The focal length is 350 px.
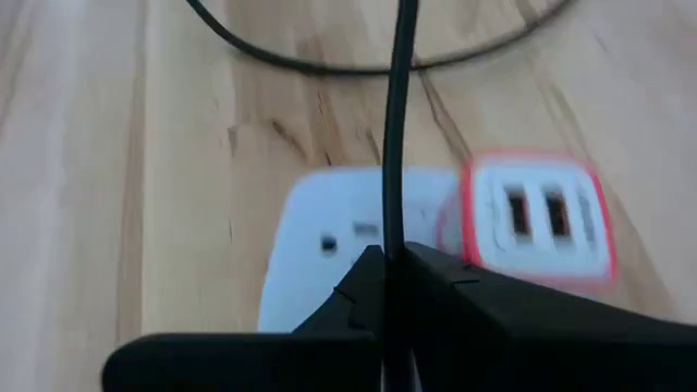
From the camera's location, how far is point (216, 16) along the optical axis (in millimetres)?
217

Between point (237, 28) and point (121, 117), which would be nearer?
point (121, 117)

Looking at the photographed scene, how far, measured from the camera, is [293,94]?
0.190m

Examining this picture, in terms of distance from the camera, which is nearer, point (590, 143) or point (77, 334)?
point (77, 334)

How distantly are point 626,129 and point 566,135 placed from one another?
0.098 feet

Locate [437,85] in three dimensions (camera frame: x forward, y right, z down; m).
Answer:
(0.190, 0.047, -0.061)

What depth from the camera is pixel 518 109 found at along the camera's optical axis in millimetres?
181

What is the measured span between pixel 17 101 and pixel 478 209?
0.254m

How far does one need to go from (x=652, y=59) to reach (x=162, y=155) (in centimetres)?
26.5

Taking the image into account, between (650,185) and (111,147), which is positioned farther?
(111,147)

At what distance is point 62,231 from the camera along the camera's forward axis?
16.3 centimetres

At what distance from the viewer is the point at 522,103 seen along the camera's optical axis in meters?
0.182

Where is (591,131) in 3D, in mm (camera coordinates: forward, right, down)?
(174, 120, -33)

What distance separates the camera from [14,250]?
0.160 meters

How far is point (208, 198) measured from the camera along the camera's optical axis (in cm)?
16.7

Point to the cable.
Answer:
(394,222)

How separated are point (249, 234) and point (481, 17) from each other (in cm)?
18.0

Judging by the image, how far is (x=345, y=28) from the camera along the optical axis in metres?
0.208
